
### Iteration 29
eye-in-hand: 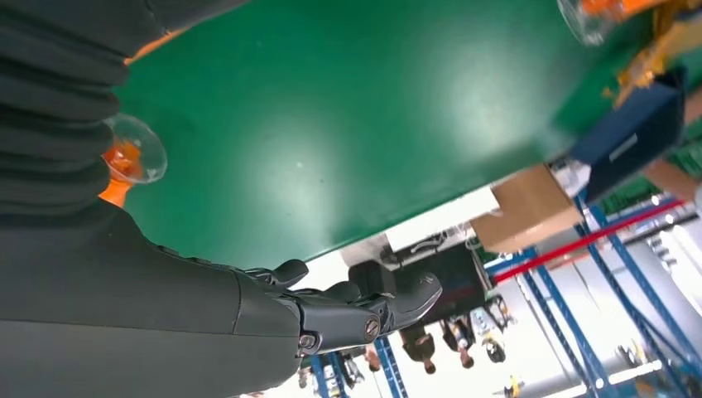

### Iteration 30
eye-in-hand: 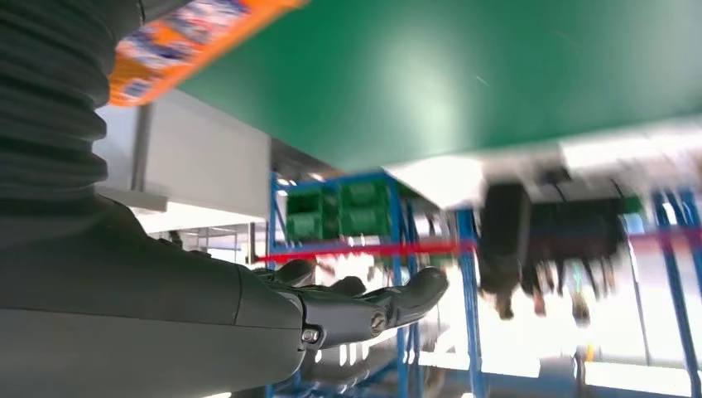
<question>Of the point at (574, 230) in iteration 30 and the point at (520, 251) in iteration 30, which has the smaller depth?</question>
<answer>The point at (520, 251) in iteration 30, it seems.</answer>
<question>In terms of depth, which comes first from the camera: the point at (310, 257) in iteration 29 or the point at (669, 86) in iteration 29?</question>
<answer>Looks like the point at (669, 86) in iteration 29.</answer>
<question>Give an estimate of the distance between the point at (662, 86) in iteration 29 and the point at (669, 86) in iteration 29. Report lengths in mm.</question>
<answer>Just about 11 millimeters.</answer>
